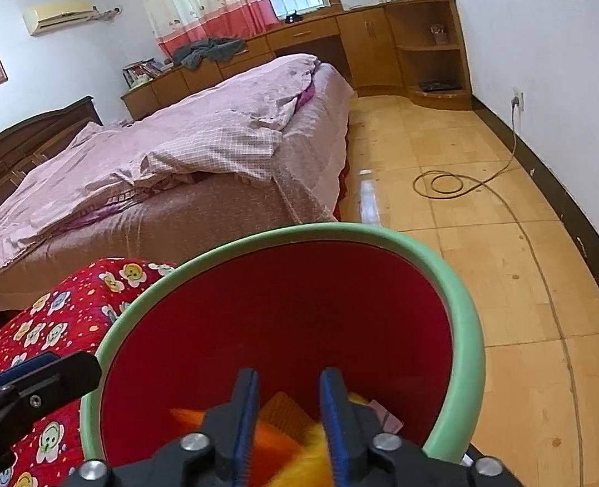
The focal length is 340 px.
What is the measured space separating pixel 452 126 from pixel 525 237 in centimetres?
107.2

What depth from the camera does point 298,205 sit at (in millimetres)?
765

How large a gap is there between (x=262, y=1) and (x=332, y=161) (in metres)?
2.466

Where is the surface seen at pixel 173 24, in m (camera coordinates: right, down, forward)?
(-1.221, -2.272, 2.784)

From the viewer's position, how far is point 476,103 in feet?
5.964

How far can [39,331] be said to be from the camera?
0.995 ft

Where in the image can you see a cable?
[447, 183]

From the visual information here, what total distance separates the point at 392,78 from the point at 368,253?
8.731 feet

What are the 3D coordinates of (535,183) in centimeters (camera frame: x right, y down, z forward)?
(96.4, -28.0, 114.7)

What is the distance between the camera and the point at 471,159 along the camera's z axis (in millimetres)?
1430

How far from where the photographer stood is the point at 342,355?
12.38 inches

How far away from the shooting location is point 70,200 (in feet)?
3.305

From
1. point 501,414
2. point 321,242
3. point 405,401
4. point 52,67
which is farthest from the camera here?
point 52,67

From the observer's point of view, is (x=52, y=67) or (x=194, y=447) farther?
(x=52, y=67)

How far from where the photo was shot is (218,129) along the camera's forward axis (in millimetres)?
749

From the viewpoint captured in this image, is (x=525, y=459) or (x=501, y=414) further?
(x=501, y=414)

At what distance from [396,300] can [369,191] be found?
124.4 cm

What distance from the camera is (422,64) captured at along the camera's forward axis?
2.106m
